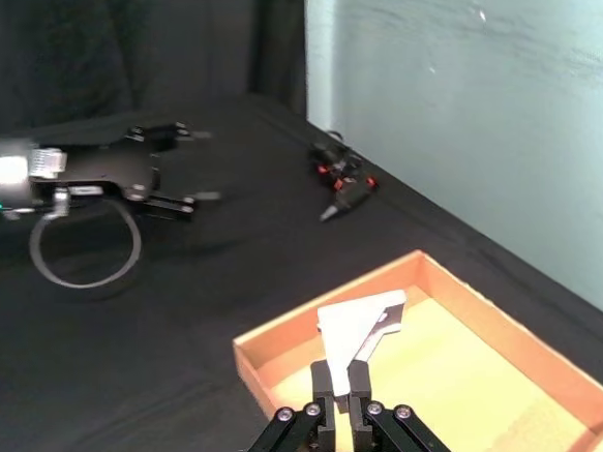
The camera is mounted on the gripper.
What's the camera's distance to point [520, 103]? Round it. 68 centimeters.
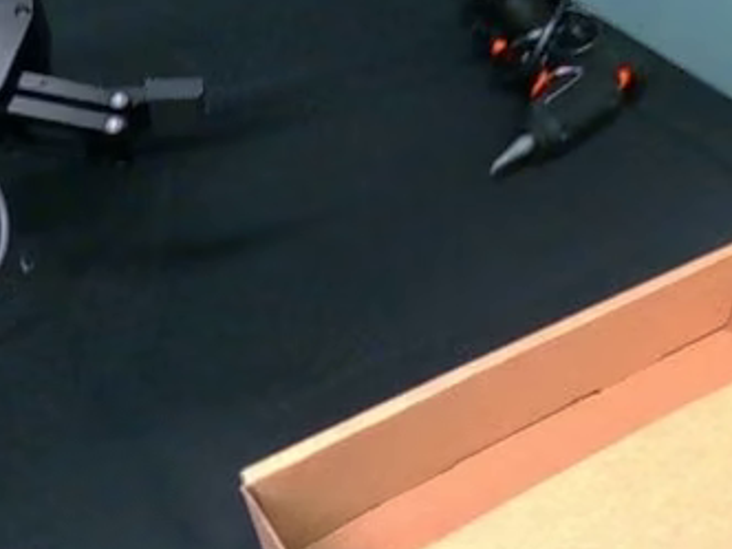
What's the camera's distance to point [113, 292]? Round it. 37 centimeters.
